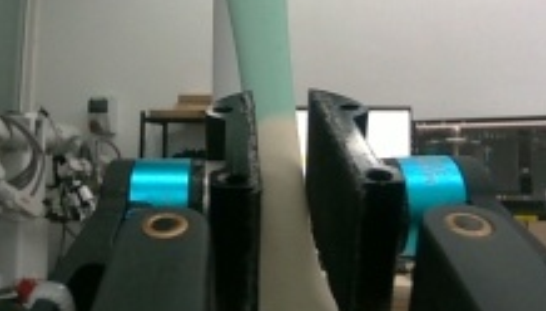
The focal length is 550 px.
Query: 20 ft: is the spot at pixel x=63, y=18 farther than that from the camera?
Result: no
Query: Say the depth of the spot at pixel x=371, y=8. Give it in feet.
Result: 9.9
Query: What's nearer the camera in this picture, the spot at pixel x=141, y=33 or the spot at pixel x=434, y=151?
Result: spot at pixel x=434, y=151
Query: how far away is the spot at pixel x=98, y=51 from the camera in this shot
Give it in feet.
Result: 11.2
